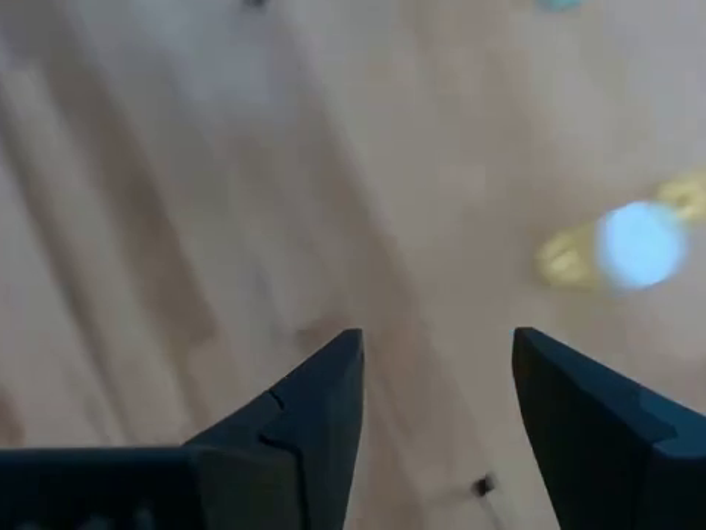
> The point at (327, 81) vs the point at (525, 203): is the first one nearer the camera? (Y/N)
N
> In terms of depth, which comes first from the camera: the point at (243, 96) or the point at (680, 368)?
the point at (680, 368)
> depth from camera for the point at (643, 106)
approx. 0.210 m
> Please determine how far apart the point at (686, 451) and the point at (643, 106) are.
approx. 0.209 m
> Which one is more in the foreground, the point at (314, 177) or the point at (686, 451)?
the point at (686, 451)
> What's the straight distance from the point at (680, 368) over to the point at (314, 177)?
approx. 0.258 m
> Tell me how far it is between the point at (243, 96) and the point at (327, 81).
approx. 0.062 m
